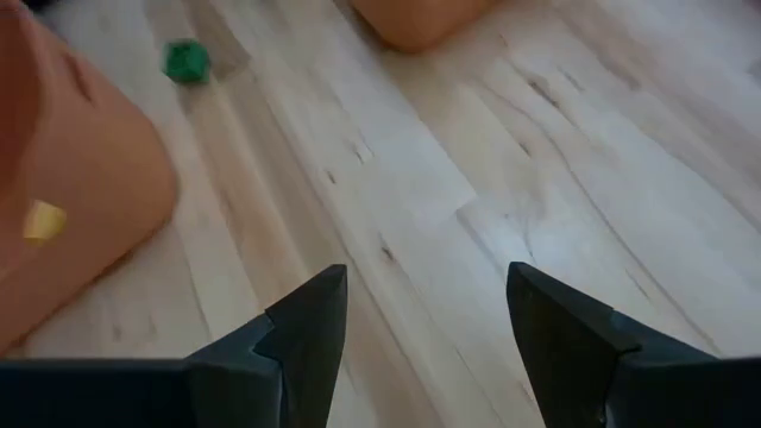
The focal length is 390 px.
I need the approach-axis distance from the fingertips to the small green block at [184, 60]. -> About 28.8 cm along the axis.
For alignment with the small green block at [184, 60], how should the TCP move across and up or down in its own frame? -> Move 19.8 cm left and 6.7 cm up.
